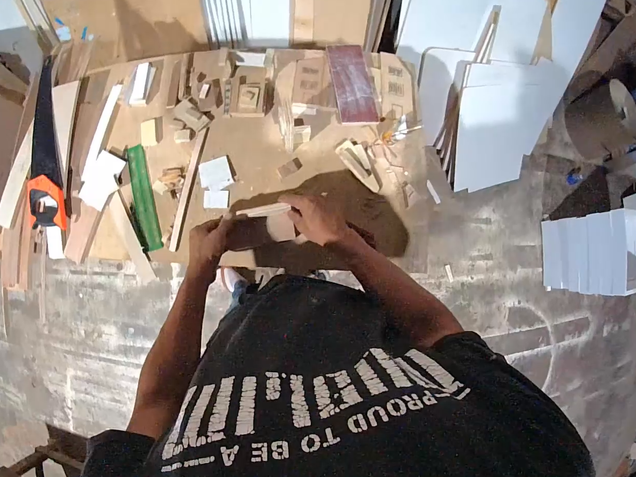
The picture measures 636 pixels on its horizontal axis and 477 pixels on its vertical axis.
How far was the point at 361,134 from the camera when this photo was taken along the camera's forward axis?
68.0cm

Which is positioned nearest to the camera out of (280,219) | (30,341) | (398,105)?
(280,219)

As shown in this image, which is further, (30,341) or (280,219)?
(30,341)

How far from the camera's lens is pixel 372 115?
2.161ft

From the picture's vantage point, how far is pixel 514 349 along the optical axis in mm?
1550

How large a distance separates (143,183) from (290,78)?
0.414 metres

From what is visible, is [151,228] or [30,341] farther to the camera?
[30,341]

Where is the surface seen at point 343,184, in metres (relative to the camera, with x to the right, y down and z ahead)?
(0.057, -0.117, 0.678)

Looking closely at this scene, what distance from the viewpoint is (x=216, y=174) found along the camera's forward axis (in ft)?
2.095

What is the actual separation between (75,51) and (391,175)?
0.967 metres

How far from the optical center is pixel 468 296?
4.913 feet

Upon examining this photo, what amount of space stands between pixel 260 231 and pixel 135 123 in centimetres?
41.7

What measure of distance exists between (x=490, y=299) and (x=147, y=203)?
163.0 centimetres

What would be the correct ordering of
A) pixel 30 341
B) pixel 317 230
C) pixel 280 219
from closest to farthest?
pixel 317 230 → pixel 280 219 → pixel 30 341

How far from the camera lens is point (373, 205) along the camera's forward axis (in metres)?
0.701

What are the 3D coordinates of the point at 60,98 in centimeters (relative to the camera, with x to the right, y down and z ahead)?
(-64.1, -36.8, 54.7)

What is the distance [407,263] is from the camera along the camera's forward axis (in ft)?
2.236

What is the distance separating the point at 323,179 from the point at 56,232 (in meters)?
0.652

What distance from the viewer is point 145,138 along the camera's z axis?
0.636 metres

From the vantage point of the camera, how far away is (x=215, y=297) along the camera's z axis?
1.472m

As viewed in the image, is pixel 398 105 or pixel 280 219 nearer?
pixel 280 219

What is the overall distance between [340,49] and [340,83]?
0.349ft

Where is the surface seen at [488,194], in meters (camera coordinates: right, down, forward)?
(0.949, -0.249, 1.569)
